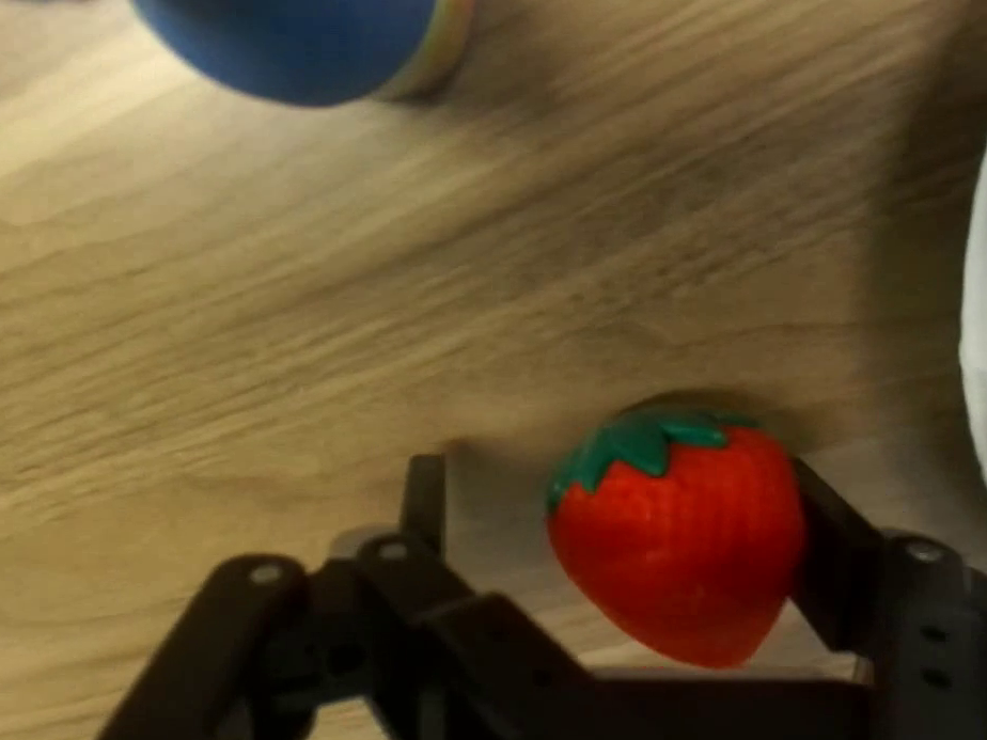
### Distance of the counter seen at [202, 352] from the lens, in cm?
approximately 17.4 centimeters

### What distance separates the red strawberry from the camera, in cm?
approximately 12.9 centimeters

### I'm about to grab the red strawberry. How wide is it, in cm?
approximately 4.4 centimeters

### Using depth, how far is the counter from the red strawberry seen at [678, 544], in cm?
approximately 10.9 centimeters

